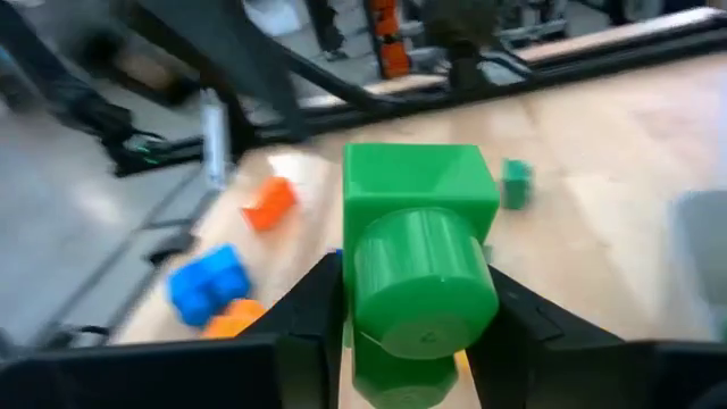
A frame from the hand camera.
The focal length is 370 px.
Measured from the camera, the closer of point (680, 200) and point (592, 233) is point (680, 200).
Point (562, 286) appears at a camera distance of 24.9 centimeters.
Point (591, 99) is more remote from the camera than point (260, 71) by 34.0 centimeters.
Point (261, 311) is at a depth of 27.7 centimeters.
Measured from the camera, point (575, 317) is 6.7 centimeters away.
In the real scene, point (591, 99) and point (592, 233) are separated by 24.0 centimeters, point to point.
